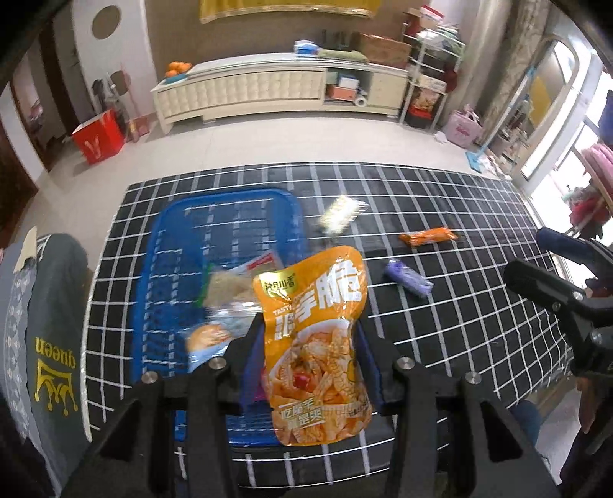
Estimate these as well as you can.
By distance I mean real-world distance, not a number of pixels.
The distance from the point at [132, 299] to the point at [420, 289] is 47 cm.
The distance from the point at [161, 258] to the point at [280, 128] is 134 cm.
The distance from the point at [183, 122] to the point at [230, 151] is 69 cm.
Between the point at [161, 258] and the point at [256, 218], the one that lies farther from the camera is the point at [256, 218].
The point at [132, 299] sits 30 cm from the camera.
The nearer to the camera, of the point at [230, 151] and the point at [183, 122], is the point at [230, 151].
